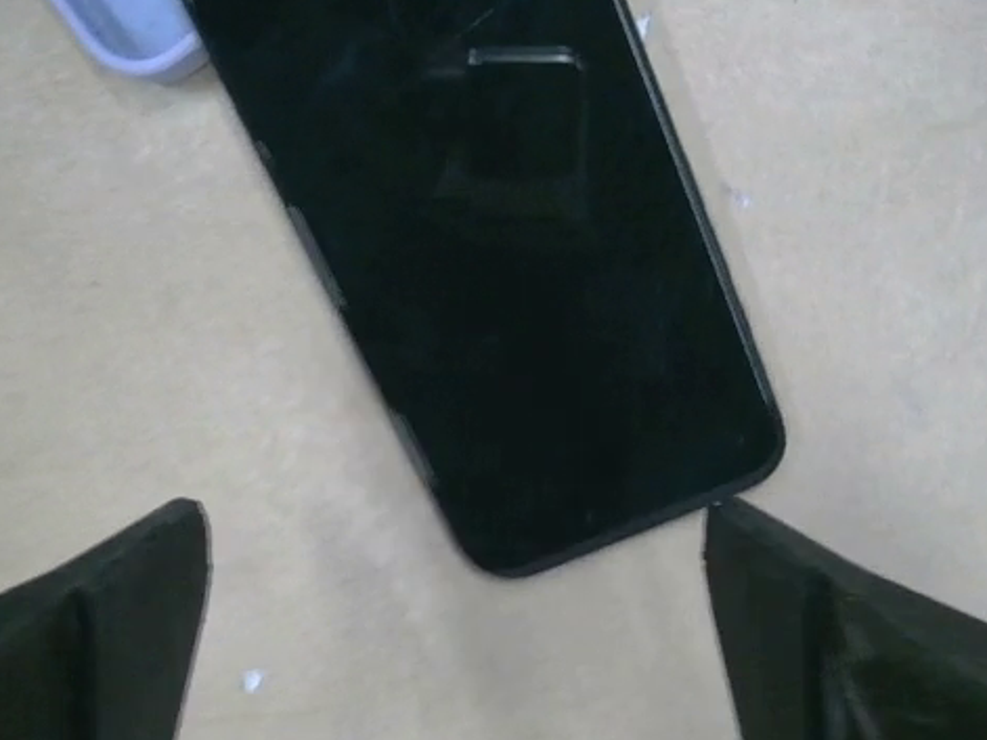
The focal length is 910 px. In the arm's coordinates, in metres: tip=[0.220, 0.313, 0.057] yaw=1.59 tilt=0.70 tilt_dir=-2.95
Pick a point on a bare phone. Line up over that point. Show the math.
Bare phone: pixel (420, 36)
Spot straight below the gripper: (486, 455)
Error right in the image ~ -0.011 m
Error up in the image ~ 0.081 m
Image right, in the arm's axes = (cos(yaw), sin(yaw)) = (cos(1.59), sin(1.59)) = (-0.019, 1.000)
Image up, in the arm's axes = (-sin(yaw), cos(yaw)) = (-1.000, -0.019)
Move = error right * image right + error up * image up = -0.011 * (-0.019, 1.000) + 0.081 * (-1.000, -0.019) = (-0.081, -0.013) m
New position = tip + move = (0.220, 0.313) + (-0.081, -0.013) = (0.139, 0.300) m
Length of the move = sqrt((-0.081)**2 + (-0.013)**2) = 0.082 m
Lined up before moving (within 0.02 m)? 0.082 >= 0.02, so no
